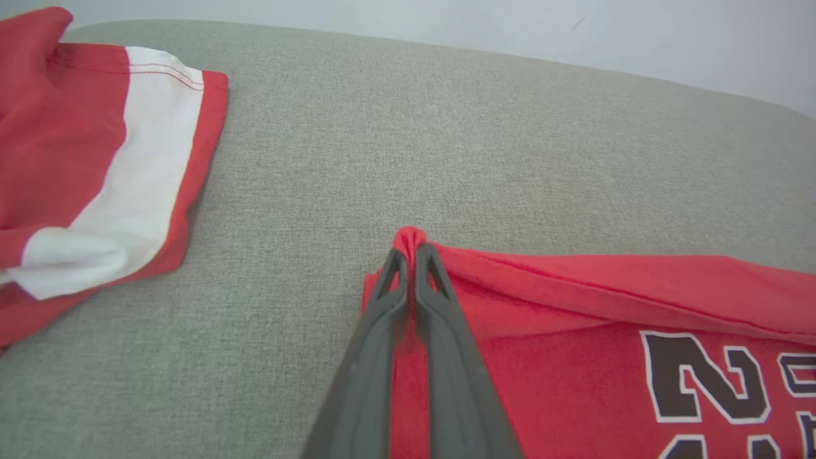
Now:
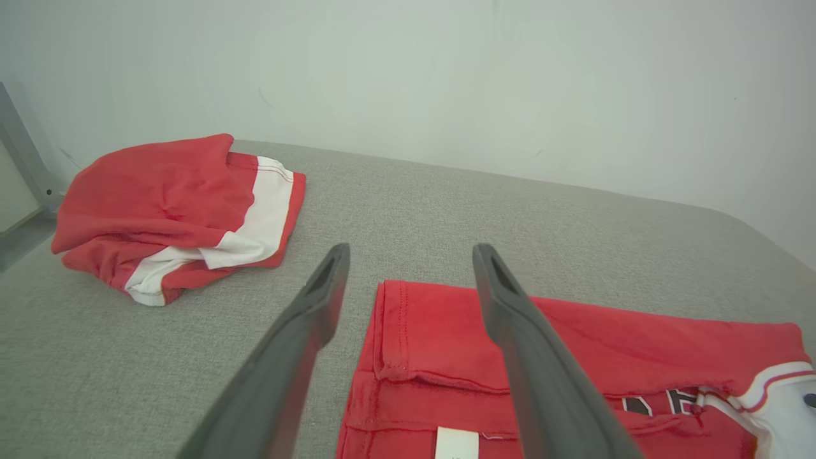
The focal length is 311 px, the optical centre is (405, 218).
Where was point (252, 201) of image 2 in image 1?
[122, 138]
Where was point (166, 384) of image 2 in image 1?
out of view
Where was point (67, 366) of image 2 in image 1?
out of view
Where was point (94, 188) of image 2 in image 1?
out of view
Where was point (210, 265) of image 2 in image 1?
[37, 294]
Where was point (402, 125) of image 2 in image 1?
out of view
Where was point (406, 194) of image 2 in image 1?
[400, 100]
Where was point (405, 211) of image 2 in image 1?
[400, 132]
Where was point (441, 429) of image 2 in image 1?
out of view
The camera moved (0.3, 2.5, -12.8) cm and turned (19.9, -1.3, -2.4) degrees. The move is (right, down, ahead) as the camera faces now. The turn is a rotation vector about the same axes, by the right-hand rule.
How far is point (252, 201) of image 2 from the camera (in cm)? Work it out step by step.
Match in image 1: (122, 138)
Lens distortion: too large to triangulate
Depth by eye ≈ 29.1 cm
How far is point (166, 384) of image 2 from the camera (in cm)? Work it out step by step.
Match in image 1: out of view, so can't triangulate
Depth by eye ≈ 18.1 cm
